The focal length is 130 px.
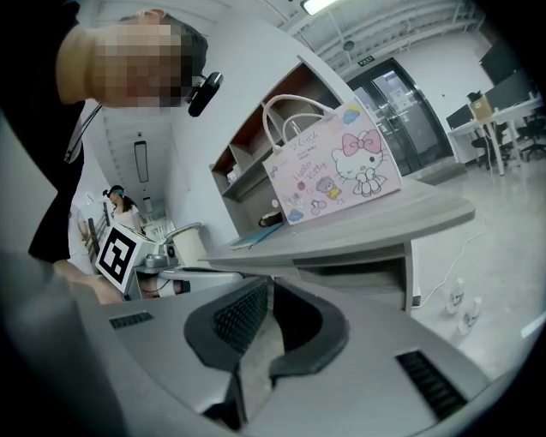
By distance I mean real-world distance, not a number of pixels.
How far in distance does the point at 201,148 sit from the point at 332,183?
1.373 metres

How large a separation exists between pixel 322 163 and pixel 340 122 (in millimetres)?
116

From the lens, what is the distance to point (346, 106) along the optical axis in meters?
0.230

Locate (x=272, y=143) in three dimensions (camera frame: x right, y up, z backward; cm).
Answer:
(-0.3, 22.8, -35.8)

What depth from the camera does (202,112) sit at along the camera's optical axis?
95.4 centimetres

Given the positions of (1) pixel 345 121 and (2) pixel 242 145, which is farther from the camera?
(2) pixel 242 145

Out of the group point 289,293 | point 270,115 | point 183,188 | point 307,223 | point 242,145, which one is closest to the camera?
point 289,293

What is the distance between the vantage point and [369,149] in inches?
9.41

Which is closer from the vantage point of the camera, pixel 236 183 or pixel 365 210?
pixel 365 210

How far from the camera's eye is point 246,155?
73.3cm

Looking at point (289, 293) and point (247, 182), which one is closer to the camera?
point (289, 293)

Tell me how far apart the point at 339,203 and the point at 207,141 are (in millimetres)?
1279

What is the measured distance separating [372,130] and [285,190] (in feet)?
0.975

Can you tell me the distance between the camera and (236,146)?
697mm

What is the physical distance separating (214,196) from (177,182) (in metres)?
1.425

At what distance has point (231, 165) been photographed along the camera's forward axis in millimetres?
891

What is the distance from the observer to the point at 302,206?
0.399m

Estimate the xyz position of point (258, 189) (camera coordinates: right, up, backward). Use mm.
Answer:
(-96, 188, -830)

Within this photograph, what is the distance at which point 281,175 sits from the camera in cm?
40.6

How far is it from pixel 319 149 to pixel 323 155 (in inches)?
0.81

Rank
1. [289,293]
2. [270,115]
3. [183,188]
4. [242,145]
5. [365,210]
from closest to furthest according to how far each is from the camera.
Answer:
[289,293] < [365,210] < [270,115] < [242,145] < [183,188]

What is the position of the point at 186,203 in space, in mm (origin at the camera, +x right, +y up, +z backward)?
(-1426, 242, -1892)

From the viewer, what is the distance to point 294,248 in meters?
0.226
